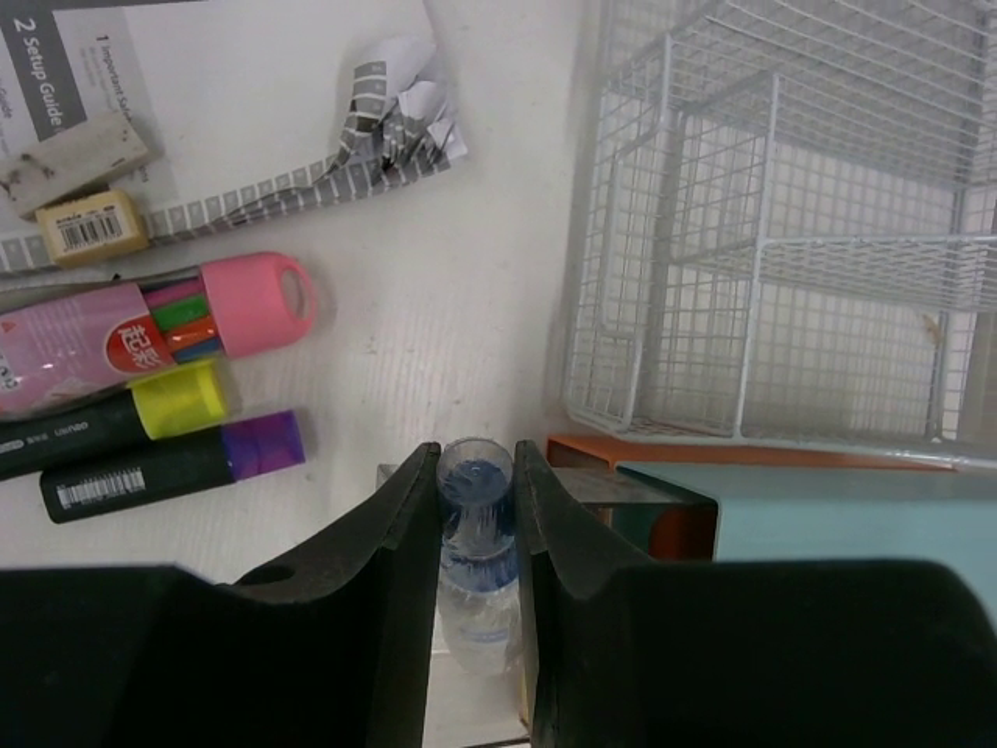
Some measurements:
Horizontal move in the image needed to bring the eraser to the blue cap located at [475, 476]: right.
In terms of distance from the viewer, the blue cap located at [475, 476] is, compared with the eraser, closer.
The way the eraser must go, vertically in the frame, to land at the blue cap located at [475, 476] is down.
